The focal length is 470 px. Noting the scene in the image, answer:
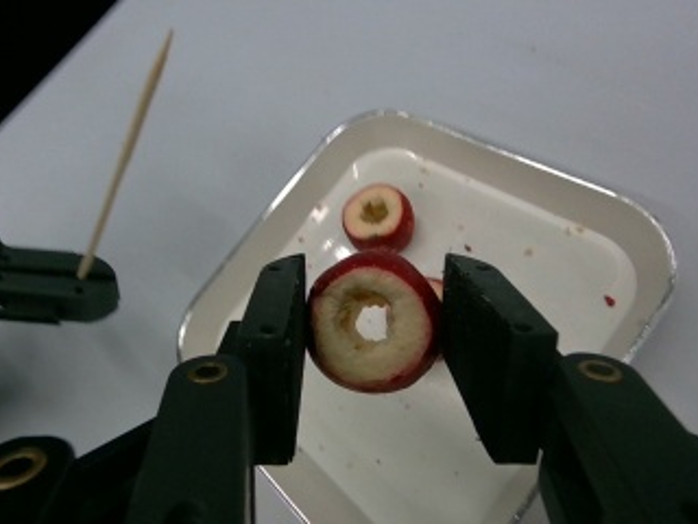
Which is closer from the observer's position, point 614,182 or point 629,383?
point 629,383

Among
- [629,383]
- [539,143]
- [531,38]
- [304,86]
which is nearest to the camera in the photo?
[629,383]

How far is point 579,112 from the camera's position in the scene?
0.200 m

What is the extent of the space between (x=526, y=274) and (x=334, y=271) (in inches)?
4.50

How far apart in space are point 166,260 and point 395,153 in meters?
0.136

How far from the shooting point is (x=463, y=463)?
0.516ft

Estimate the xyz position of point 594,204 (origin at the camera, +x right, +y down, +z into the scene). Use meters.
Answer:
(0.085, -0.020, 0.167)

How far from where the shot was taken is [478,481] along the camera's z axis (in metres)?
0.154

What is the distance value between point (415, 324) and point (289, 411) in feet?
0.083

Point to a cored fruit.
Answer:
(374,322)

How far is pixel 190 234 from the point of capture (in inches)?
10.17

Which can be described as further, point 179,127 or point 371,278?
point 179,127

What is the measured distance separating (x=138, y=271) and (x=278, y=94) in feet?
0.432

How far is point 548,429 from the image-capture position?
0.070 meters

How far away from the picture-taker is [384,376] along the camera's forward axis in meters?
0.081

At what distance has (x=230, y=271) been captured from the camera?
0.703ft

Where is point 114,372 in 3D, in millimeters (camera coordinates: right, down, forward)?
(-120, 56, 237)

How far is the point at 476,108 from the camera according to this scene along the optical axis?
0.222 meters
